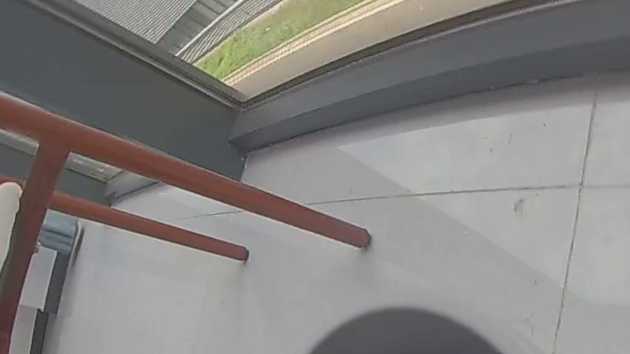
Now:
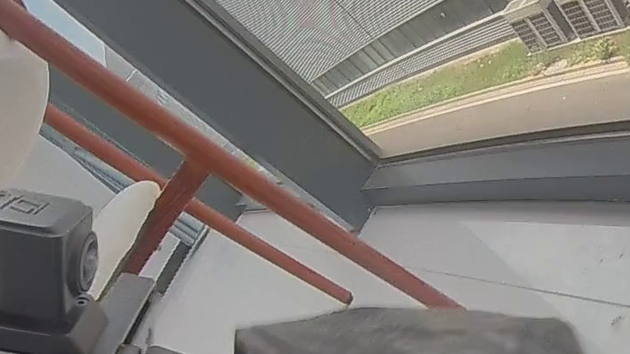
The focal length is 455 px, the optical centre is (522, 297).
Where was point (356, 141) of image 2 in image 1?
[214, 91]
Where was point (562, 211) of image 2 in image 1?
[441, 111]
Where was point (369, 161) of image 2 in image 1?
[231, 107]
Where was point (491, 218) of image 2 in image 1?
[370, 135]
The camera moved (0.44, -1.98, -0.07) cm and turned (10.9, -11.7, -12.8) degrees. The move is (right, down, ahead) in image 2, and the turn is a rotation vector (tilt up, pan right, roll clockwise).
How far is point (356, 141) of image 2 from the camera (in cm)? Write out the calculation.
In image 1: (214, 91)
Lens distortion: too large to triangulate
Estimated depth ≈ 93.8 cm
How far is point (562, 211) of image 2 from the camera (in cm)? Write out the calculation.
In image 1: (441, 111)
Lens distortion: too large to triangulate
Estimated depth ≈ 62.8 cm
